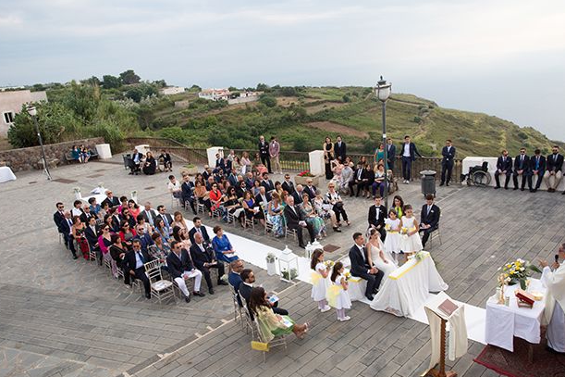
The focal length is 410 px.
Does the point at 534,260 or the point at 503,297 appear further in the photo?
the point at 534,260

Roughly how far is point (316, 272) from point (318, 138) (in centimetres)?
4207

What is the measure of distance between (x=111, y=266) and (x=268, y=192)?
512 centimetres

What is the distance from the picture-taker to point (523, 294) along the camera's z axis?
237 inches

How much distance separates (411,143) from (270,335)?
10.9 m

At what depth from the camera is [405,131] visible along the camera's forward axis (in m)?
52.8

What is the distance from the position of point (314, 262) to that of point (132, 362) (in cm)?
351

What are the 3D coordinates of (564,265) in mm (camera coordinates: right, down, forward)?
(3832, 1045, 5566)

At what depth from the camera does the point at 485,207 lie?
40.5ft

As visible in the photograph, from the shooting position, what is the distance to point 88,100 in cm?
3544

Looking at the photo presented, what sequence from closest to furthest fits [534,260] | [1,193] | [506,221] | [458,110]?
[534,260] < [506,221] < [1,193] < [458,110]

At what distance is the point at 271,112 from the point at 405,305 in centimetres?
5326

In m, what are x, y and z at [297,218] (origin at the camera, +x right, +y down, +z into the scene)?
(0.40, 0.80, 11.01)

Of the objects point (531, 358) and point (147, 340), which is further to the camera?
point (147, 340)

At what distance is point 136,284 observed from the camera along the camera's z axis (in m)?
9.38

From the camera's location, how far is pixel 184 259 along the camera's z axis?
857 cm

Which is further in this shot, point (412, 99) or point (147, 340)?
point (412, 99)

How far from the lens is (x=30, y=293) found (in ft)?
31.3

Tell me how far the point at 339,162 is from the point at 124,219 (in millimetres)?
8472

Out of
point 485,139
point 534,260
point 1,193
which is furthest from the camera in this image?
point 485,139

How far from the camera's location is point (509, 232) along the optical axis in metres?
10.3

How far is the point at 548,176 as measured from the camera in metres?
13.1

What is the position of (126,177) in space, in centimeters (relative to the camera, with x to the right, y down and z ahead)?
(-795, -56, 2095)
